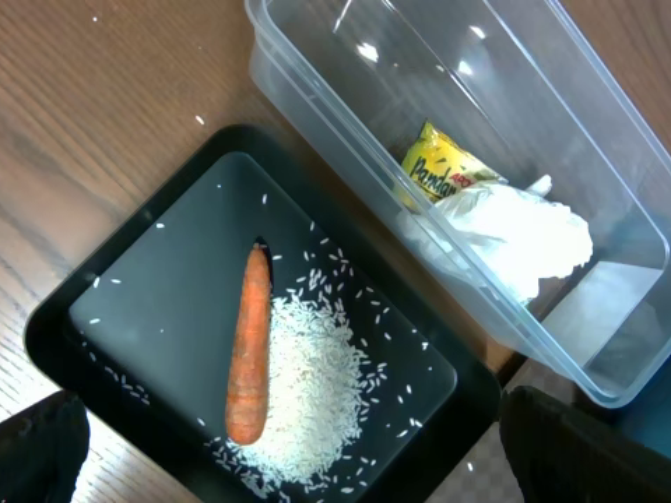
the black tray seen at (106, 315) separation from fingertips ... 229 mm
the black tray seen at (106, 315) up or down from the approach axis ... down
